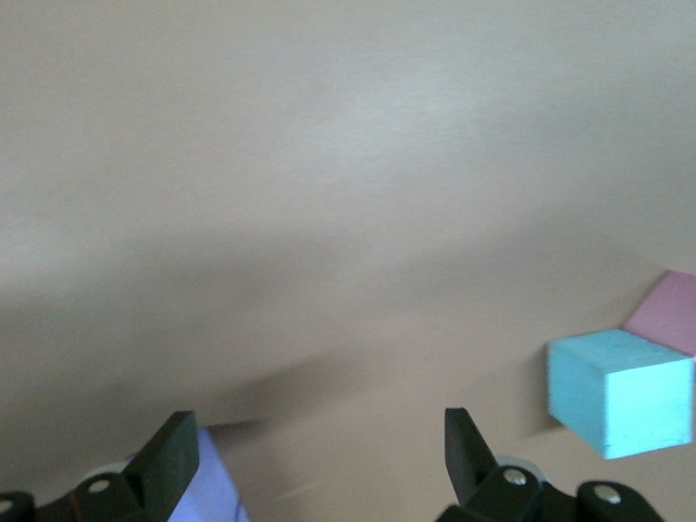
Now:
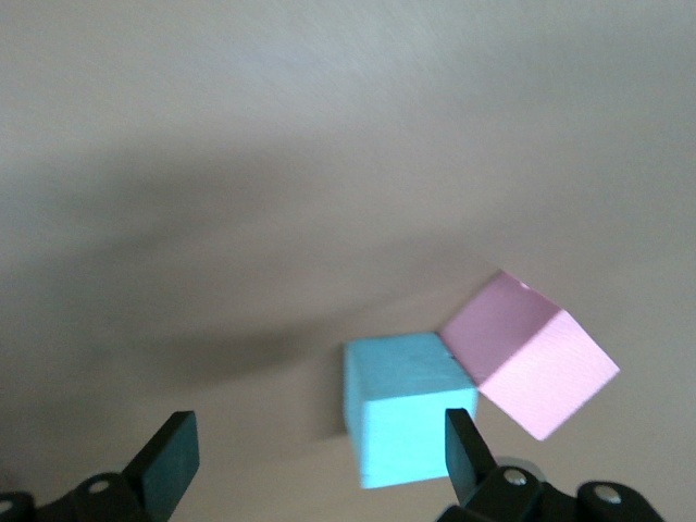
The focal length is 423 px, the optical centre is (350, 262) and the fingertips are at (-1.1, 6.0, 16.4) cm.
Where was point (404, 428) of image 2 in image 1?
[637, 397]
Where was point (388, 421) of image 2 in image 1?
[624, 392]
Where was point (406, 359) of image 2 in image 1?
[611, 347]
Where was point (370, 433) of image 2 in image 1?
[609, 404]
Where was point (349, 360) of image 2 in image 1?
[554, 357]
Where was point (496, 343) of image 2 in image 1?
[695, 322]
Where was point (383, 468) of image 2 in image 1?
[622, 438]
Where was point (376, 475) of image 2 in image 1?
[616, 445]
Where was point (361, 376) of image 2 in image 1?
[582, 360]
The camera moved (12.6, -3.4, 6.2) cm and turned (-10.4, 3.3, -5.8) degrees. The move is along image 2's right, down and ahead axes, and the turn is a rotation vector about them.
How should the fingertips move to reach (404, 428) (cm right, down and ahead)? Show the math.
Match in image 1: (637, 397)
Lens distortion: small
Without the rotation = (637, 397) rotated by (10.4, -3.3, 5.8) degrees = (581, 338)
Disparity in x = 581 - 404 = 177 px
Pixels from centre = 581 - 350 = 231 px
Depth = (focal length * move right - pixels from centre * move ahead) / disparity = (423 * 12.6 - 231 * 6.2) / 177 = (5329.8 - 1432.2) / 177 = 3897.6 / 177 = 22.0 cm
Right of the camera = (x - centre x) * depth / focal length = (404 - 350) * 22.0 / 423 = 2.8 cm
Down from the camera = (y - centre y) * depth / focal length = (428 - 262) * 22.0 / 423 = 8.6 cm
From the fingertips = (right, down, depth) - fingertips = (2.8, 8.6, 22.0) - (-1.1, 6.0, 16.4) = (3.9, 2.6, 5.6) cm
Would closing now pinch that exact spot? no
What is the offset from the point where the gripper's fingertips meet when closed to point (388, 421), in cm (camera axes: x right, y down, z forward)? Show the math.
Match in image 1: (624, 392)
Lens distortion: small
Without the rotation = (624, 392) rotated by (10.4, -3.3, 5.8) degrees = (571, 332)
Disparity in x = 571 - 388 = 183 px
Pixels from centre = 571 - 350 = 221 px
Depth = (focal length * move right - pixels from centre * move ahead) / disparity = (423 * 12.6 - 221 * 6.2) / 183 = (5329.8 - 1370.2) / 183 = 3959.6 / 183 = 21.6 cm
Right of the camera = (x - centre x) * depth / focal length = (388 - 350) * 21.6 / 423 = 1.9 cm
Down from the camera = (y - centre y) * depth / focal length = (421 - 262) * 21.6 / 423 = 8.1 cm
From the fingertips = (right, down, depth) - fingertips = (1.9, 8.1, 21.6) - (-1.1, 6.0, 16.4) = (3.0, 2.1, 5.2) cm
Would closing now pinch that exact spot? no
